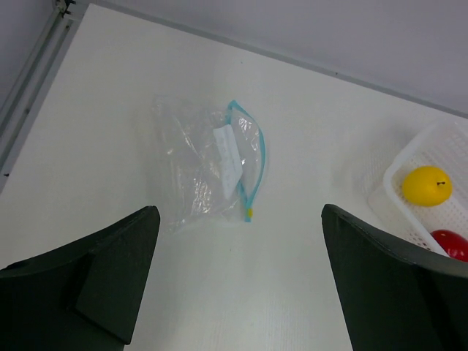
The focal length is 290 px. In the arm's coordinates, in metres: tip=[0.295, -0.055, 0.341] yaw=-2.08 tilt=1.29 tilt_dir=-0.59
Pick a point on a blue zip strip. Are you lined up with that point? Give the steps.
Blue zip strip: at (246, 199)
Going straight down, the gripper lands at: (184, 268)
Gap right in the image ≈ 0.098 m
Gap up in the image ≈ 0.120 m
Image right, in the arm's axes = (cos(yaw), sin(yaw)) = (cos(-2.08), sin(-2.08)) = (-0.487, -0.873)
Image up, in the arm's axes = (-sin(yaw), cos(yaw)) = (0.873, -0.487)
Move = gap right * image right + gap up * image up = 0.098 * (-0.487, -0.873) + 0.120 * (0.873, -0.487) = (0.057, -0.144) m
Target = tip + move = (0.295, -0.055) + (0.057, -0.144) = (0.352, -0.199) m
Length of the move = sqrt(0.057^2 + (-0.144)^2) = 0.155 m
Lined up (within 0.02 m)? 0.155 >= 0.02, so no
